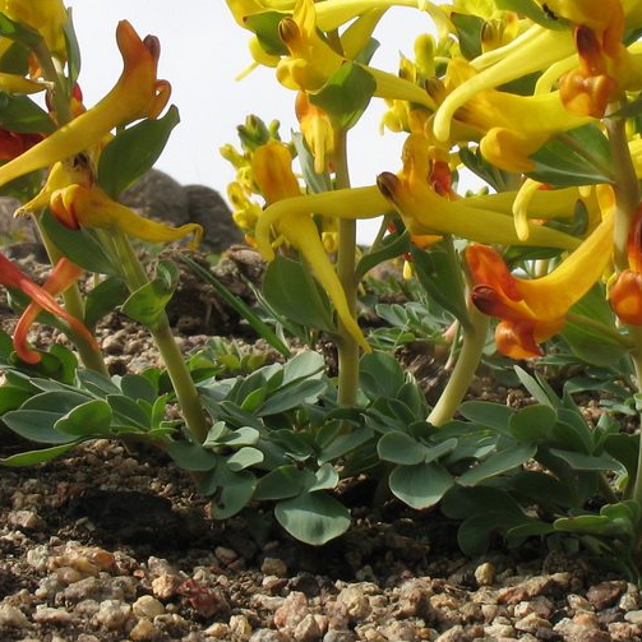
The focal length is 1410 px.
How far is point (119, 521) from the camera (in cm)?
26.2
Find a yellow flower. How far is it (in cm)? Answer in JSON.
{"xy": [86, 125], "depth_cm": 22.8}
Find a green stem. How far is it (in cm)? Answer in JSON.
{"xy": [640, 338], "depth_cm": 22.8}
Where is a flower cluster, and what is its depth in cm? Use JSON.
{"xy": [9, 69], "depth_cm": 23.9}
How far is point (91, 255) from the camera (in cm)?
24.0
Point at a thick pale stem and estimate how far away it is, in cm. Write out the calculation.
Position in the image: (346, 276)
Edges: (340, 128), (349, 403)
Size in the image = √((349 − 340)² + (403 − 128)²) = 275 px
Actual size ≈ 5.2 cm
Depth = focal length × actual size / size in the image = 1410 × 5.2 / 275 = 26.7 cm
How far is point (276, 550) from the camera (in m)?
0.263
